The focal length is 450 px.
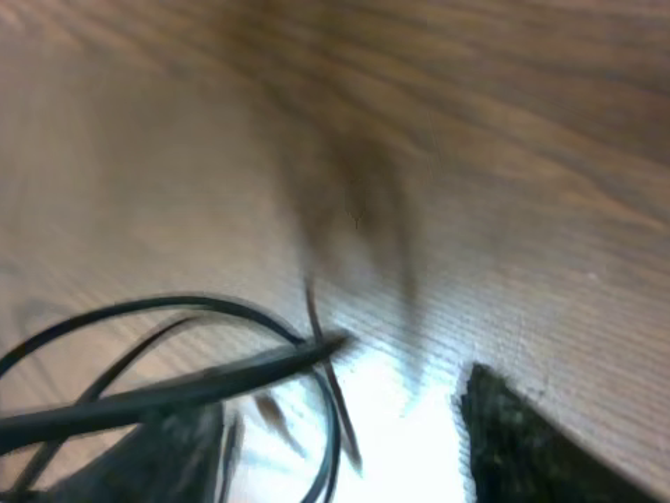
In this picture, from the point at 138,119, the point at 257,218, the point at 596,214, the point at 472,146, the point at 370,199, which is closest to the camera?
the point at 596,214

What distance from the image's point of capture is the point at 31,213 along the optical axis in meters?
0.356

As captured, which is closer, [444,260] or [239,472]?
[444,260]

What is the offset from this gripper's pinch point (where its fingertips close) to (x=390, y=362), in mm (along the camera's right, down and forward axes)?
(28, 22, 135)

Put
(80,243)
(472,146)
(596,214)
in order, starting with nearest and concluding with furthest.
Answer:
(596,214) → (472,146) → (80,243)

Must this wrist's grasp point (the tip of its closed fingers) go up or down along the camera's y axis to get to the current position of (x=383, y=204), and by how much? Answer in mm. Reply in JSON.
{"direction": "up", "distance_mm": 58}

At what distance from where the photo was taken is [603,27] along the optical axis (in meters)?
0.187

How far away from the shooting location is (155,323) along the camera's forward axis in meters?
0.299

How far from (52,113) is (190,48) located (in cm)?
14.1

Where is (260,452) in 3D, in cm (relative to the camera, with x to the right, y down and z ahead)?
(-4.4, 11.7, 26.5)

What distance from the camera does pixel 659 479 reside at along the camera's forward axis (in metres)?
0.181

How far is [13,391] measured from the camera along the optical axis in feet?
1.216

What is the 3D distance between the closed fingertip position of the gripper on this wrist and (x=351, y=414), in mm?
153

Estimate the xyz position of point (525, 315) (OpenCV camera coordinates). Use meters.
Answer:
(0.085, 0.028, 0.202)

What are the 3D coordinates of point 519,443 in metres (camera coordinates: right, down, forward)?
(0.028, 0.029, 0.069)

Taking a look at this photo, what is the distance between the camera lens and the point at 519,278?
20.3 centimetres

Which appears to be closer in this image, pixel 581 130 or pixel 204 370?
pixel 581 130

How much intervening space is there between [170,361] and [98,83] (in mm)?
203

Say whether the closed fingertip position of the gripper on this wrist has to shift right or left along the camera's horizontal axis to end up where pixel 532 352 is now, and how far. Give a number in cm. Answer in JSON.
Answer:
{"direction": "right", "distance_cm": 8.8}

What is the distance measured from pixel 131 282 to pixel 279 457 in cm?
15.2

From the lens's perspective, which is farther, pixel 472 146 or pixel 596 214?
pixel 472 146

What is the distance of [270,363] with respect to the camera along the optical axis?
261 mm

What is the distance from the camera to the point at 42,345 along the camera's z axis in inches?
13.88

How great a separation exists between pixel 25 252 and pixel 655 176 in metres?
0.418

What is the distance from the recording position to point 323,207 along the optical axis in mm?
244

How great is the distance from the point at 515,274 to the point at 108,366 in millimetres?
278

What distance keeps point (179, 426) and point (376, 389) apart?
0.565 feet
